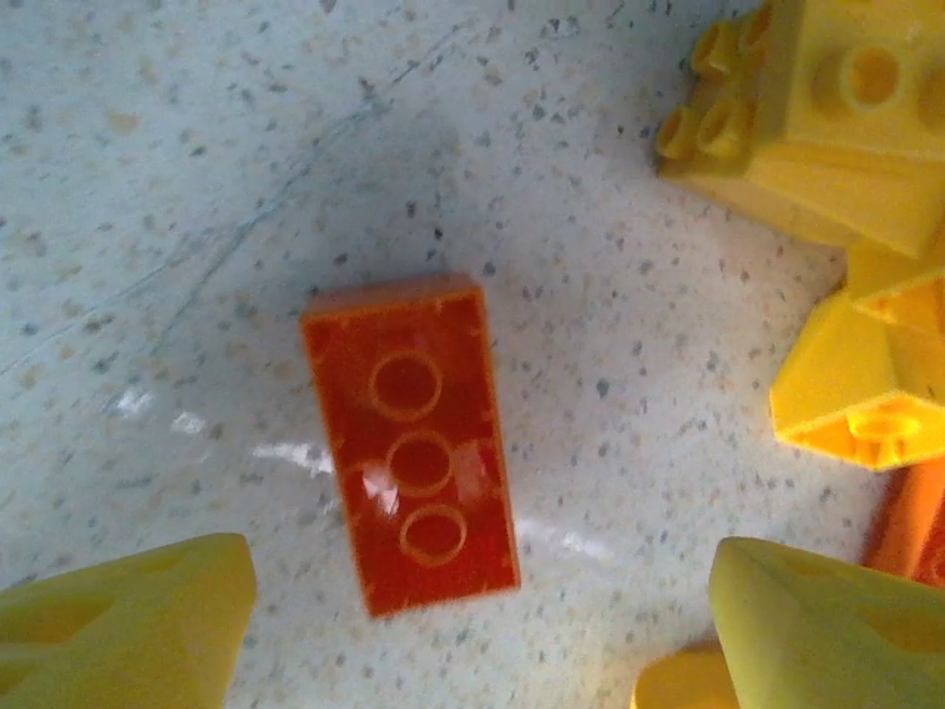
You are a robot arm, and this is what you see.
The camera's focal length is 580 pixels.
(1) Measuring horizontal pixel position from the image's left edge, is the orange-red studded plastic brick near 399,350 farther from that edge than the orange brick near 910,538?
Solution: no
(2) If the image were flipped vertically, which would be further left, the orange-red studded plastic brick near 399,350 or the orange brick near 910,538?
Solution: the orange-red studded plastic brick
